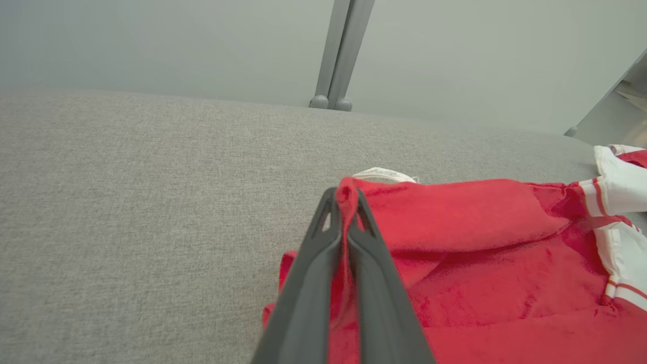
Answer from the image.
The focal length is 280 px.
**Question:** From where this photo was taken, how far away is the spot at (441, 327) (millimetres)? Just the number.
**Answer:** 167

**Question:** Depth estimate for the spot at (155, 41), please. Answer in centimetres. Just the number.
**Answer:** 48.8

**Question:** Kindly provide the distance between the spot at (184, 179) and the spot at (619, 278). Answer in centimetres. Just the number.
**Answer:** 37.7

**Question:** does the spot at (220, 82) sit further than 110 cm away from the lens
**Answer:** No.

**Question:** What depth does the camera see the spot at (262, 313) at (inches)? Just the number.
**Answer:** 6.0

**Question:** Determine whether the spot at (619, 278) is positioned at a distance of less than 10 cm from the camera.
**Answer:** No.

